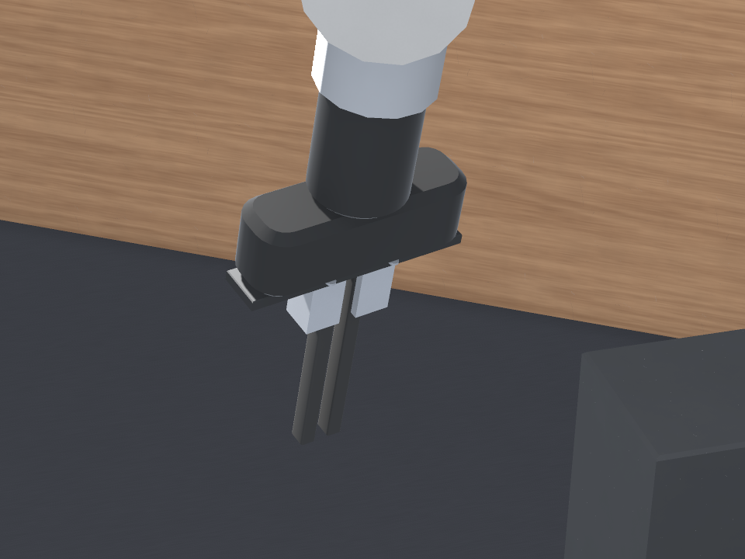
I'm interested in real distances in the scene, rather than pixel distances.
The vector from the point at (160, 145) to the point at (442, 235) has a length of 2.7 meters.
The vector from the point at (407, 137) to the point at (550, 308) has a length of 2.7 meters.
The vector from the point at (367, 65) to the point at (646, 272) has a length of 2.7 meters.
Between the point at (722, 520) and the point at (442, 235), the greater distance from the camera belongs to the point at (722, 520).
